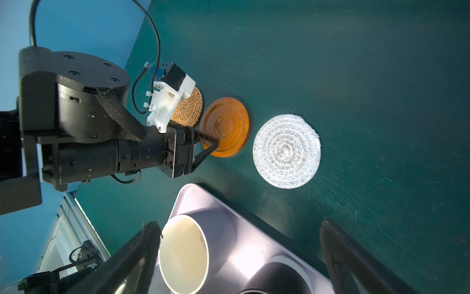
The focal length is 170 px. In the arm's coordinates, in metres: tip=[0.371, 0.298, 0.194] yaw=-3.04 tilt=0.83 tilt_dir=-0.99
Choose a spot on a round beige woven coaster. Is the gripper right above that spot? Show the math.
Round beige woven coaster: at (188, 110)
Spot straight below the gripper: (286, 198)
Error right in the image ≈ -0.200 m
Error up in the image ≈ 0.167 m
Image right, in the arm's axes = (cos(yaw), sin(yaw)) = (cos(-3.04), sin(-3.04)) = (-0.995, -0.101)
Image up, in the arm's axes = (-sin(yaw), cos(yaw)) = (0.101, -0.995)
Move = error right * image right + error up * image up = -0.200 * (-0.995, -0.101) + 0.167 * (0.101, -0.995) = (0.216, -0.146) m
Goal = tip + move = (0.371, 0.298) + (0.216, -0.146) = (0.587, 0.152) m
Length of the move = sqrt(0.216^2 + (-0.146)^2) = 0.261 m
Lined up (within 0.02 m)? 0.261 >= 0.02, so no
